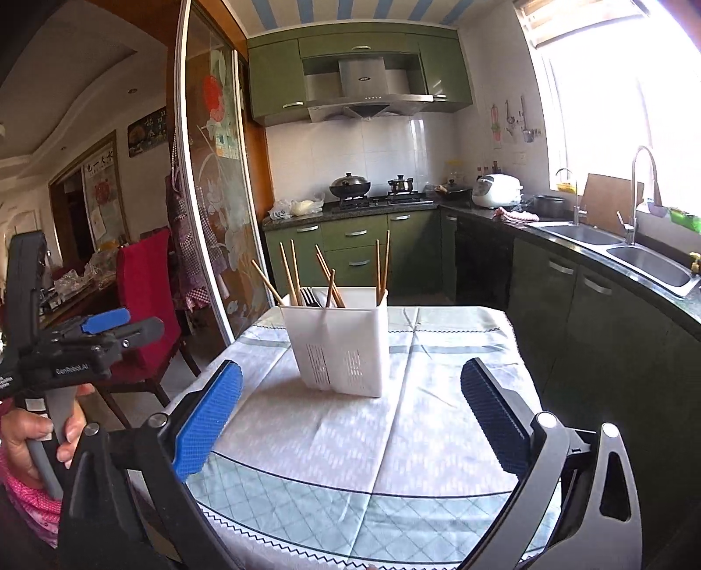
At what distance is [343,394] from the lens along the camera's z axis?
0.401m

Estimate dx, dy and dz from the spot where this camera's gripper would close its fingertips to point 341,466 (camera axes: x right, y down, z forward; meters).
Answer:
(-0.009, 0.179, 0.149)

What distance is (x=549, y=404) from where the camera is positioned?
2.668ft

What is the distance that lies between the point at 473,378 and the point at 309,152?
2.393 metres

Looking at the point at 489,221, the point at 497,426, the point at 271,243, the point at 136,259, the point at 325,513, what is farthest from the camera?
the point at 271,243

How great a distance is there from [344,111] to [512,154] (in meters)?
1.324

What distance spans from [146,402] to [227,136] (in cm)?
176.0

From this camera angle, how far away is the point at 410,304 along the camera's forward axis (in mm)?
2075

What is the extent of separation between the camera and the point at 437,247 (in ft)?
6.358

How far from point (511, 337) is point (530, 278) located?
653 millimetres

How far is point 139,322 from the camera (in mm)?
152

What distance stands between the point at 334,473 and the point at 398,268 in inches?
71.18

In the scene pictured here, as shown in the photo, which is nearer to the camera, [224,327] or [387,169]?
[224,327]

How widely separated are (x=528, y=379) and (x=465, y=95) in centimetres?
224.0

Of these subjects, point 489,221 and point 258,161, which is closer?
point 489,221

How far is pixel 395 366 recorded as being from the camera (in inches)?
17.57

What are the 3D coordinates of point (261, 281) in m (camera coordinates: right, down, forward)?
(-0.581, -0.055, 1.748)

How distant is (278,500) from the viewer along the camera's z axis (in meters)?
0.235

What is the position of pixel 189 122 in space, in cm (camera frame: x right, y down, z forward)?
(-66.4, -69.5, 82.3)

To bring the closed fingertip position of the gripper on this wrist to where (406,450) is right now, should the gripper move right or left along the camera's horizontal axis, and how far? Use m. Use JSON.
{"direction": "right", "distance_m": 0.072}

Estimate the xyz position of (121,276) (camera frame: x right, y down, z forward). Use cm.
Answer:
(-84.0, -4.7, 73.7)

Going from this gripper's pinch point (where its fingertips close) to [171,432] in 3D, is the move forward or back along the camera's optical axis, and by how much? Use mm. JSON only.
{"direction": "back", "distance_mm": 67}

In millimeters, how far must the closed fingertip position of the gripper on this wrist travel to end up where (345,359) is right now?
243

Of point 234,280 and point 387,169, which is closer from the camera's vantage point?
point 234,280

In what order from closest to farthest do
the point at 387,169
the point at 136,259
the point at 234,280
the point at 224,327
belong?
the point at 136,259 → the point at 224,327 → the point at 234,280 → the point at 387,169

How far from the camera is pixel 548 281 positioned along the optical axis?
809 mm

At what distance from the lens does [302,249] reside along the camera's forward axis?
189.1 cm
